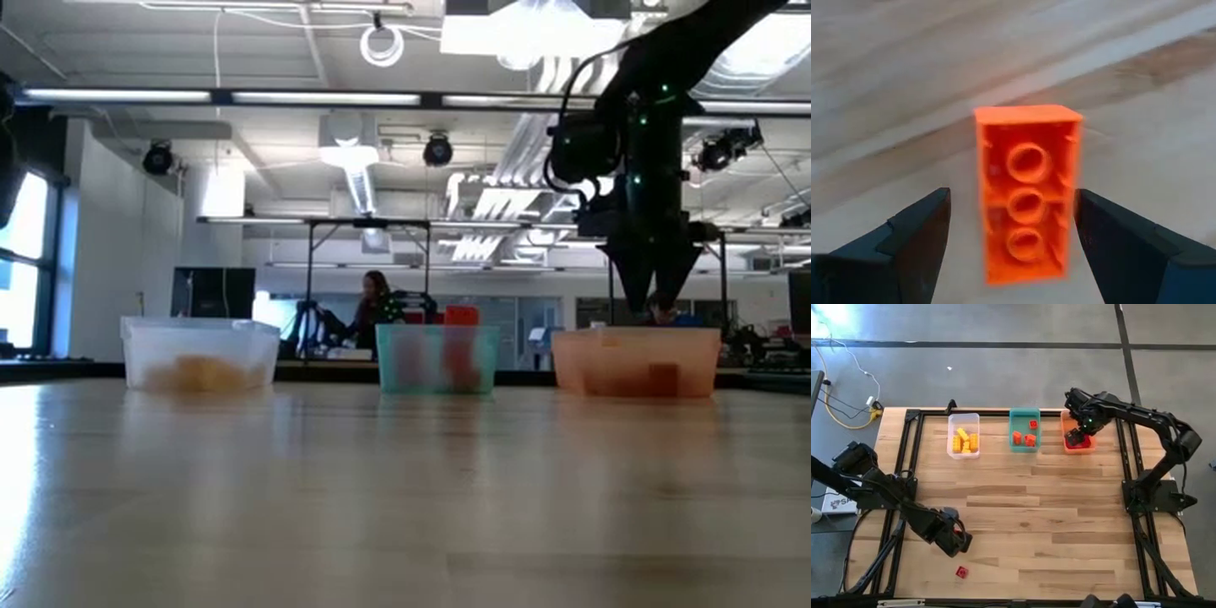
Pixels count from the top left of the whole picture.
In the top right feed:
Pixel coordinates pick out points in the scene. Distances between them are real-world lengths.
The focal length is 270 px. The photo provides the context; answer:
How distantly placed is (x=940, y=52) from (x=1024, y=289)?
117mm

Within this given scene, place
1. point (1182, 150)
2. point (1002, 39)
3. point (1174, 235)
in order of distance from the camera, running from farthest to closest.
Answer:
1. point (1182, 150)
2. point (1002, 39)
3. point (1174, 235)

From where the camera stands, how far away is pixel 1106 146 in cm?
11.8

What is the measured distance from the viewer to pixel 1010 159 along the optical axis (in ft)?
0.302

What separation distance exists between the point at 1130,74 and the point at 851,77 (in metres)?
0.103

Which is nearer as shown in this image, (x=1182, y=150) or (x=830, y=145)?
(x=830, y=145)

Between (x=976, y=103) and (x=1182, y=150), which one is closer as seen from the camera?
(x=976, y=103)

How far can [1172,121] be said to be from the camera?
12.0 centimetres

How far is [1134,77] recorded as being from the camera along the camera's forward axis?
0.361ft

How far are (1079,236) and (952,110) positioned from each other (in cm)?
6.6

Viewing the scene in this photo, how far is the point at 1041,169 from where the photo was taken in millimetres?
94

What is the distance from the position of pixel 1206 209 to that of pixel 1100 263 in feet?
0.282

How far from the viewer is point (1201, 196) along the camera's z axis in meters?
0.138

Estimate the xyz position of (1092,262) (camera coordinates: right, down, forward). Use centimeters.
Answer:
(2.6, 3.7, 9.3)

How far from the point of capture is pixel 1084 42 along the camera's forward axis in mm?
102

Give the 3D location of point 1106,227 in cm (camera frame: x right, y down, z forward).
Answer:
(2.8, 2.3, 8.4)

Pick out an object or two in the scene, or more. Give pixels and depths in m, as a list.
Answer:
- orange block (1027, 201): 0.098 m

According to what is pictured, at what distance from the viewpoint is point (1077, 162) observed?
0.118 metres
